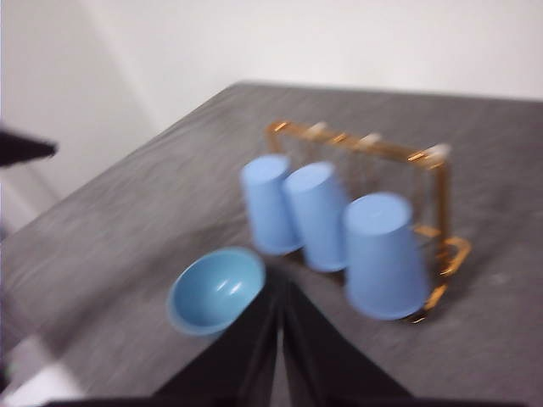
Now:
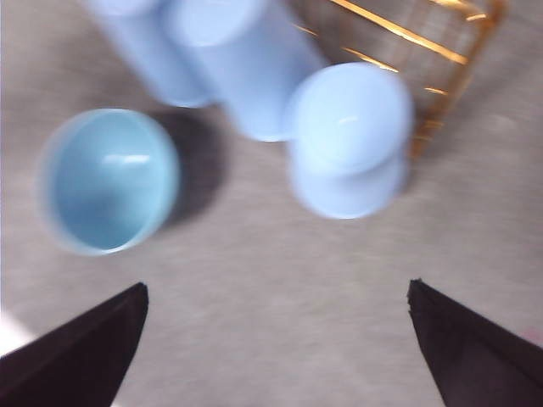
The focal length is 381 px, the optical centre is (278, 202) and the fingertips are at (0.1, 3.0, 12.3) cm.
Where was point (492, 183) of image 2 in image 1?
[500, 316]
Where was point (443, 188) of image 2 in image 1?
[464, 319]
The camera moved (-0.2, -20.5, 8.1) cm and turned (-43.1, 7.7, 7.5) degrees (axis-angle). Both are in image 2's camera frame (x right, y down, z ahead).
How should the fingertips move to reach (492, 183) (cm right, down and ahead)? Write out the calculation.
Match in image 1: (500, 316)
Lens distortion: small
Corrected for the turn = (500, 316) rotated by (43.1, -7.7, -7.5) degrees = (445, -14)
Shift in y = -14 - 183 = -197 px
Pixels from centre = -14 - 202 = -216 px
Depth = (focal length * move down - pixels from centre * move ahead) / shift = (381 * (-20.5) - (-216) * 8.1) / (-197) = (-7810.5 - (-1749.6)) / (-197) = -6060.9 / (-197) = 30.8 cm
Right of the camera = (x - centre x) * depth / focal length = (492 - 278) * 30.8 / 381 = 17.3 cm
Down from the camera = (y - centre y) * depth / focal length = (183 - 202) * 30.8 / 381 = -1.5 cm
Offset = (right, down, depth) - fingertips = (17.3, -1.5, 30.8) - (0.1, 3.0, 12.3) = (17.2, -4.5, 18.5) cm
Between the fingers? no
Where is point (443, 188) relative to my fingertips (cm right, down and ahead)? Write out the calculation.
Match in image 1: (464, 319)
Lens distortion: small
Corrected for the turn = (464, 319) rotated by (43.1, -7.7, -7.5) degrees = (409, -6)
Shift in y = -6 - 188 = -194 px
Pixels from centre = -6 - 202 = -208 px
Depth = (focal length * move down - pixels from centre * move ahead) / shift = (381 * (-20.5) - (-208) * 8.1) / (-194) = (-7810.5 - (-1684.8)) / (-194) = -6125.7 / (-194) = 31.6 cm
Right of the camera = (x - centre x) * depth / focal length = (443 - 278) * 31.6 / 381 = 13.7 cm
Down from the camera = (y - centre y) * depth / focal length = (188 - 202) * 31.6 / 381 = -1.2 cm
Offset = (right, down, depth) - fingertips = (13.7, -1.2, 31.6) - (0.1, 3.0, 12.3) = (13.6, -4.2, 19.3) cm
Between the fingers? no
